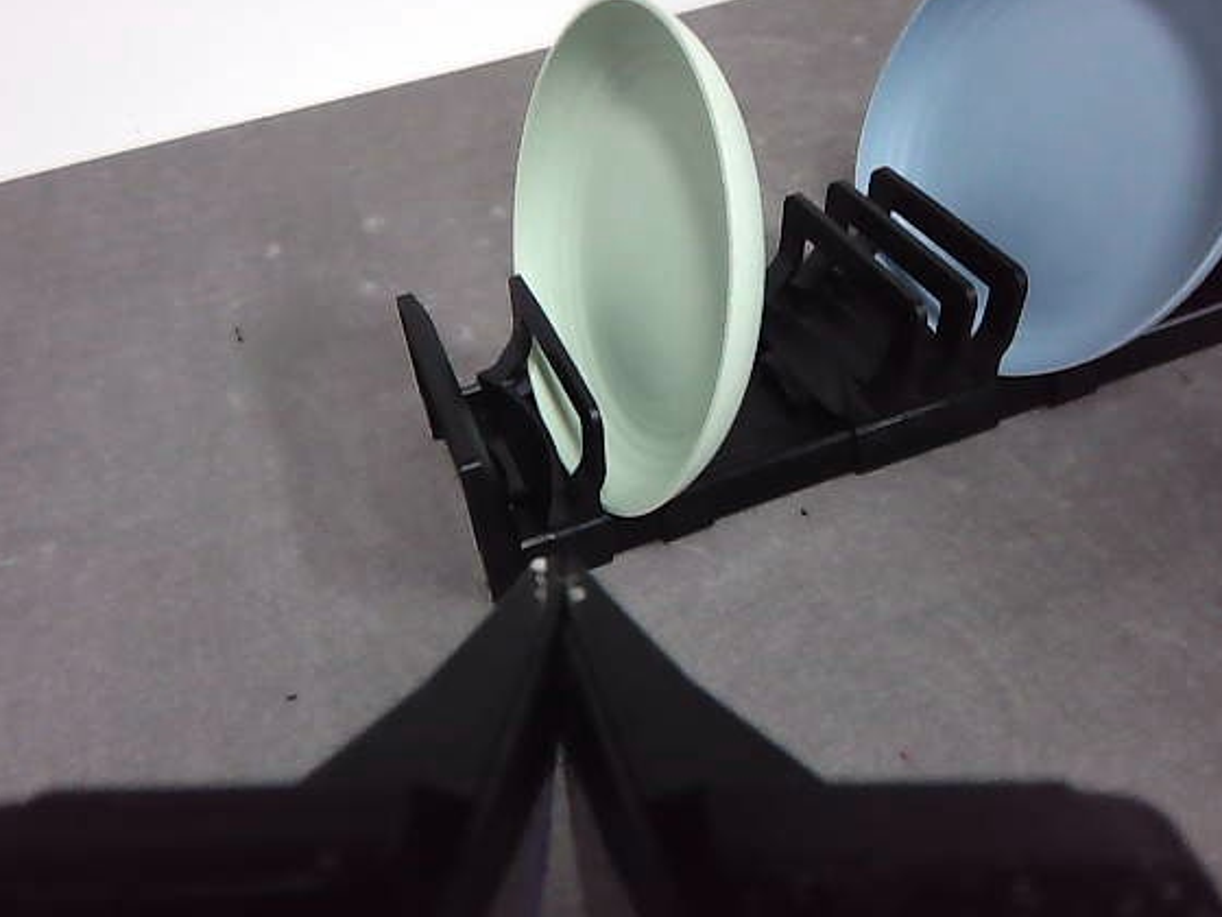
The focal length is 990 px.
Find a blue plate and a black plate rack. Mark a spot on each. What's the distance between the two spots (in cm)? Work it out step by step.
Blue plate: at (1057, 97), depth ≈ 44.5 cm
Black plate rack: at (878, 359), depth ≈ 43.7 cm
Difference across the image ≈ 14.3 cm
Depth difference = 44.5 - 43.7 = 0.8 cm
Total distance = √(difference across the image² + depth difference²) = √(14.3² + 0.8²) = 14.3 cm
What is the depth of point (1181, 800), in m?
0.31
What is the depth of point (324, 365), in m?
0.54
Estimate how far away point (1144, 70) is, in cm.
41.4
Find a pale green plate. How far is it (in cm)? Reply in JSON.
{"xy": [636, 219], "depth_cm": 40.9}
